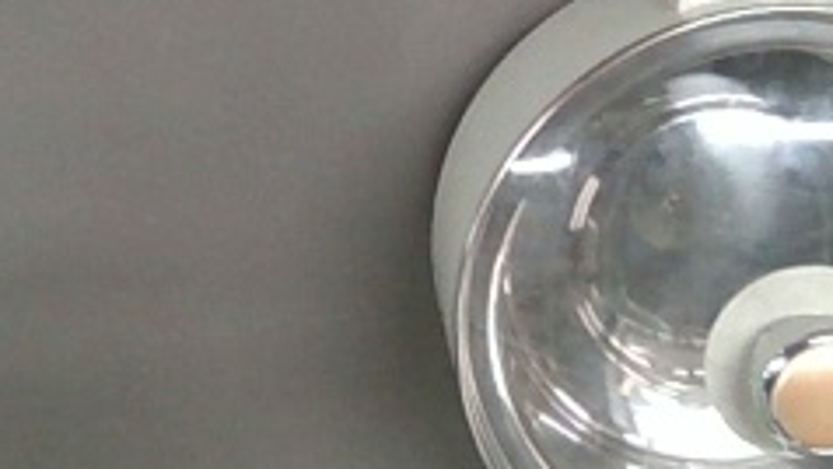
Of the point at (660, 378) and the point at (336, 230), the point at (336, 230) is lower.
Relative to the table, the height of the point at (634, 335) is 3.5 cm.
